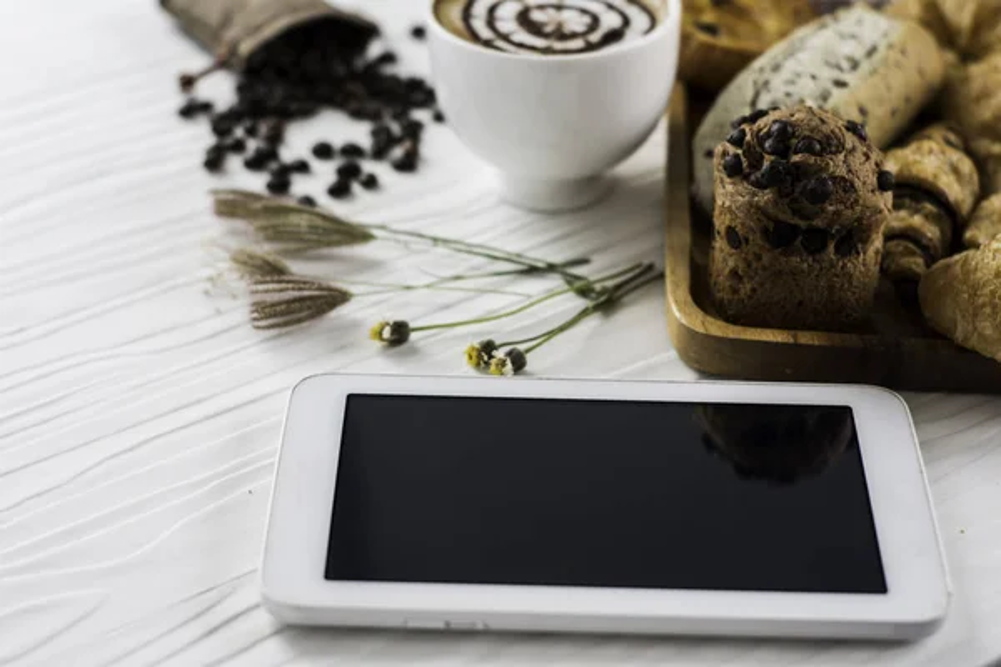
Estimate how far from the lens the chocolate chip muffin at <798, 220> is. [cm] Round it. Number only. 60
How far apart, point to point, are the dried flower stem at <533, 302> and the white tablet at <603, 511>? [cm] Round it. Number only. 12
Please estimate how far the chocolate chip muffin at <798, 220> lies from the croissant at <926, 200>. [cm] Round it. Number only. 7
